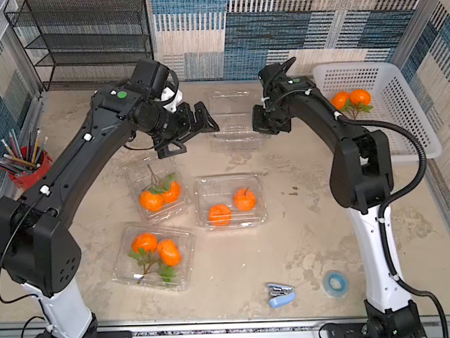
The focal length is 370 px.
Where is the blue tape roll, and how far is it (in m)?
(335, 284), 0.830 m
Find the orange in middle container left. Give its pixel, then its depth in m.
(219, 214), 0.888 m
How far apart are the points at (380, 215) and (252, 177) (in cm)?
34.5
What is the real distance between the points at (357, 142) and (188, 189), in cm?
43.6
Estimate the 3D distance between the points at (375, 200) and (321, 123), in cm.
16.7
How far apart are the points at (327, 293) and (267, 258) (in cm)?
14.4
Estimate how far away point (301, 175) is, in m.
1.008
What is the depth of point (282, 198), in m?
0.968
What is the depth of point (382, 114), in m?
1.128
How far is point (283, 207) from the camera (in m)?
0.949
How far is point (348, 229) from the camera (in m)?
0.907
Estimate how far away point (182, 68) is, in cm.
123.0
